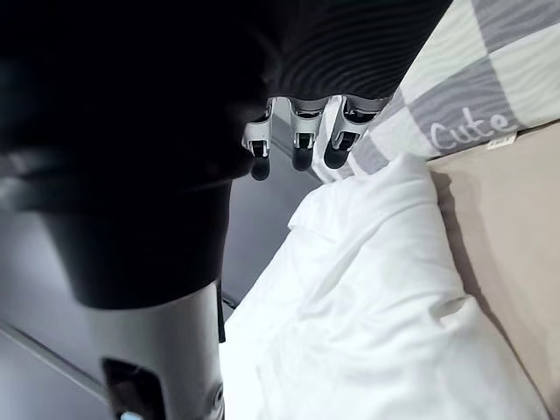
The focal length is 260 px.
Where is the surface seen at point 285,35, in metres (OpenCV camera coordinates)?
(0.003, -0.044, 0.062)

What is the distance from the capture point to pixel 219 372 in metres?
0.08

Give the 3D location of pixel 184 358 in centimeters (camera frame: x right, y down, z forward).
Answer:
(-2.2, 3.5, 6.6)

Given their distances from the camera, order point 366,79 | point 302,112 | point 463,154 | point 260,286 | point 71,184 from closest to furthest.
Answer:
point 71,184 → point 366,79 → point 302,112 → point 463,154 → point 260,286

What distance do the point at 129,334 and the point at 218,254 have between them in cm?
2.7

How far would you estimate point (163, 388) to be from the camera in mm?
65

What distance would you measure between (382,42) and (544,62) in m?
0.29

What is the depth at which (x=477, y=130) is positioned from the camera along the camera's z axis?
0.33 metres

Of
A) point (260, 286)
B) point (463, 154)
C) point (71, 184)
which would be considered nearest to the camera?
point (71, 184)

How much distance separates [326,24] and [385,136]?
0.46m

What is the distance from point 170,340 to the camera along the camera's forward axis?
64mm

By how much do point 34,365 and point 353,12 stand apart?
1883 mm

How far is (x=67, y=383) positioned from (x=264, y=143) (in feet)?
5.81

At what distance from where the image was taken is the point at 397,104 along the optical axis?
408mm

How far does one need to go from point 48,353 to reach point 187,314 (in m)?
1.77

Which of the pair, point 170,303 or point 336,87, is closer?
point 170,303

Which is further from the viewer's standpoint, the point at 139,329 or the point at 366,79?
the point at 366,79

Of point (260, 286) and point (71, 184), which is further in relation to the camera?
point (260, 286)

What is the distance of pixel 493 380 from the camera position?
179 millimetres

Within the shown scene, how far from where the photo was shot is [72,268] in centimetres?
5.7

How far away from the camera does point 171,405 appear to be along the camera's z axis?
67mm

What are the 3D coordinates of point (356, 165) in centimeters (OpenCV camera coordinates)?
(19.4, -12.7, 60.8)

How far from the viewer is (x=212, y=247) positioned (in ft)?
0.21
